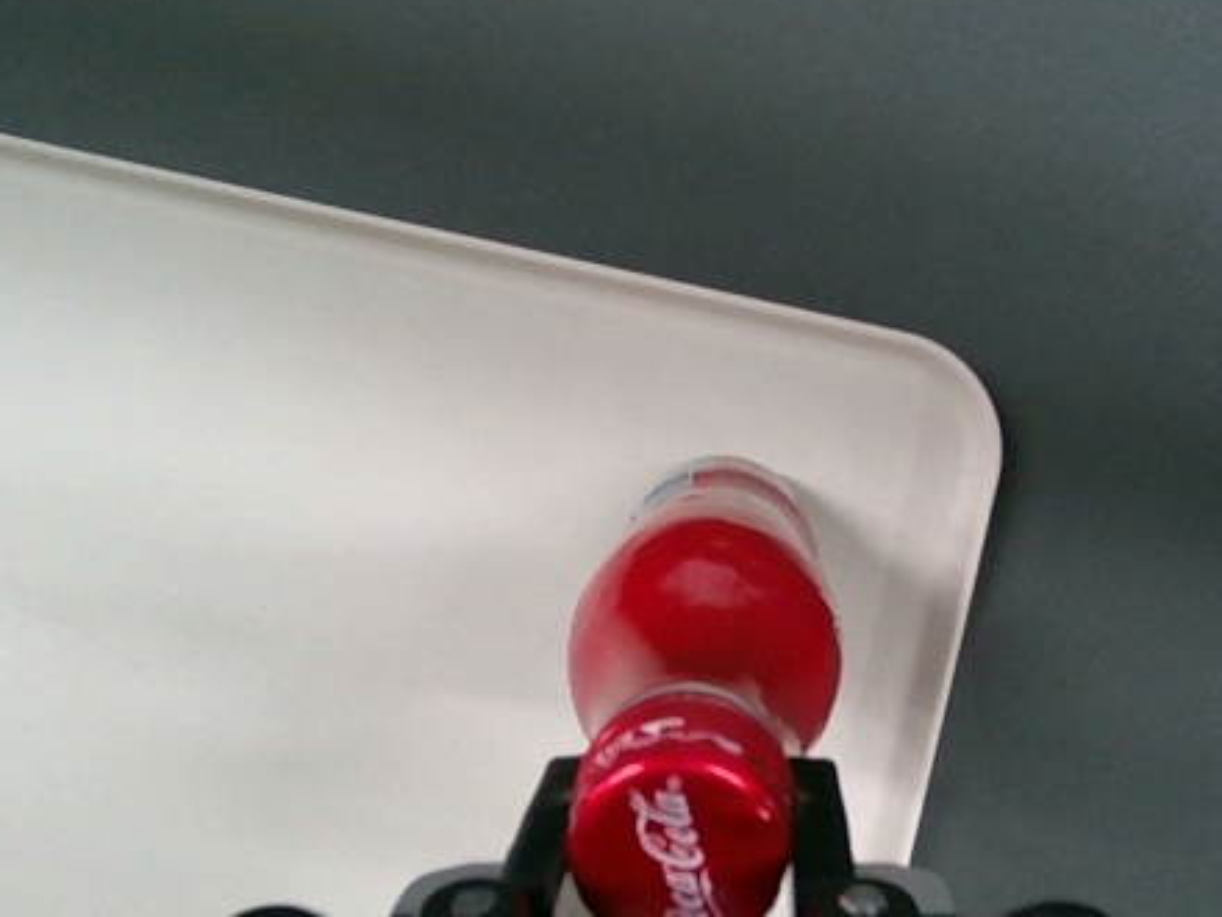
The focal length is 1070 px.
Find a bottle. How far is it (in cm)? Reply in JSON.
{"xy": [706, 629], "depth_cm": 16.5}
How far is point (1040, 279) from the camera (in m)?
0.319
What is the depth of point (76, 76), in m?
0.342
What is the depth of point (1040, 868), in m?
0.312
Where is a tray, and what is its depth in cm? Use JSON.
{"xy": [243, 484], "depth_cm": 33.3}
